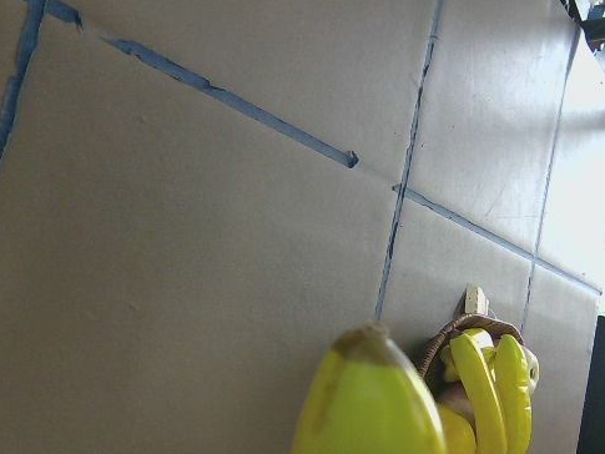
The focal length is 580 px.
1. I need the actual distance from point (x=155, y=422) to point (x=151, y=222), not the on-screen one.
~14.3 centimetres
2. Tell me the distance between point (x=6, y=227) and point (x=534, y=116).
Somewhere around 76.6 centimetres.
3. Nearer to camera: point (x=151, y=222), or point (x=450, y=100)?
The nearer one is point (x=151, y=222).
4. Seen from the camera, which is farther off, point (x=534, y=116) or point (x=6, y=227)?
Point (x=534, y=116), by depth.
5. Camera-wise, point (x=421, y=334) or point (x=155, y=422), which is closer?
Closer: point (x=155, y=422)
